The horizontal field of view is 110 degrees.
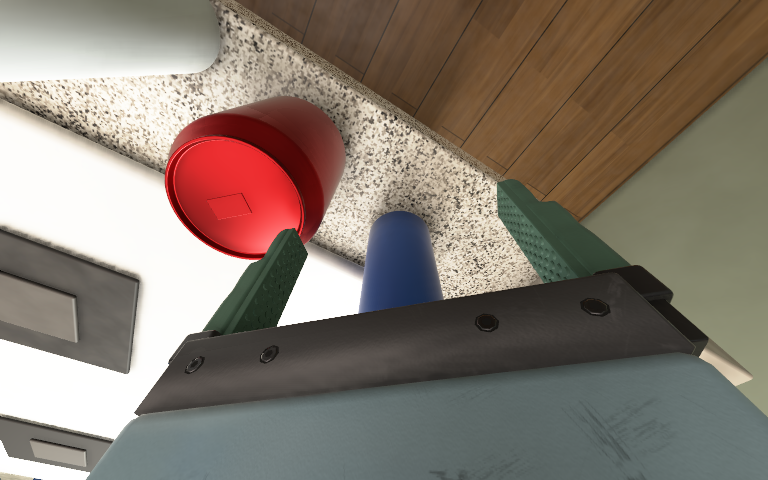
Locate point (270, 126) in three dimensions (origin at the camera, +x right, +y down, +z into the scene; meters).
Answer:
(-0.065, -0.065, 0.157)

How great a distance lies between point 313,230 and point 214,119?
84 mm

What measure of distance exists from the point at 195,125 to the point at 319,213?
3.29 inches

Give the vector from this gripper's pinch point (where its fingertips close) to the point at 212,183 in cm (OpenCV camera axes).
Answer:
(-10.7, -2.3, 1.0)

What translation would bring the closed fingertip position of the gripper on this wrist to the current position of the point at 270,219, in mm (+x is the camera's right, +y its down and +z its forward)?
(-78, -3, 22)

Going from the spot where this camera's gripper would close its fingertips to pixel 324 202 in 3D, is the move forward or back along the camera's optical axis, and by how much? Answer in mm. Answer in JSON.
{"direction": "forward", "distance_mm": 31}

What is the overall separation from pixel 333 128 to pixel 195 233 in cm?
13.7

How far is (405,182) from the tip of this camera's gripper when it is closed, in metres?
0.149

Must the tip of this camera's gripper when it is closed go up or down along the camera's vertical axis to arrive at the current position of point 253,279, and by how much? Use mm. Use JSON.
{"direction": "down", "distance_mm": 28}

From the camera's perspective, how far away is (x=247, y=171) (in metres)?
0.158

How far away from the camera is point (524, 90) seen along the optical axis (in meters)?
1.041

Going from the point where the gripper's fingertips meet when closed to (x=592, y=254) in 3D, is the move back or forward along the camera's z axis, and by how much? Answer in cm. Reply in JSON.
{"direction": "back", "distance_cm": 7.1}

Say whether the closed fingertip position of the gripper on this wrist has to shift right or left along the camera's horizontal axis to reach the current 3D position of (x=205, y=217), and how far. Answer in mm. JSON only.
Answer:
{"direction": "left", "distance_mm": 120}

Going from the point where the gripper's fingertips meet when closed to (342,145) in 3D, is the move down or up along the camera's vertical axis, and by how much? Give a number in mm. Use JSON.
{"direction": "up", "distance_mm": 77}

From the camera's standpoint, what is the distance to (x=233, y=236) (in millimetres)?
182

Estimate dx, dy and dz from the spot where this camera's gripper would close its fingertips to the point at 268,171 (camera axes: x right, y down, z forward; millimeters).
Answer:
(-72, -29, 5)

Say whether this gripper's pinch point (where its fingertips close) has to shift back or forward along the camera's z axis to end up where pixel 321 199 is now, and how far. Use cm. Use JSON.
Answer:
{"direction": "forward", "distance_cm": 2.6}

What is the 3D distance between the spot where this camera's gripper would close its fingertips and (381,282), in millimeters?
73

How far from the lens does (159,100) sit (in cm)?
25.5

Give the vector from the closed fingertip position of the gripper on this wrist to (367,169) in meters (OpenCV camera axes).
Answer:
(-0.023, -0.063, 0.132)
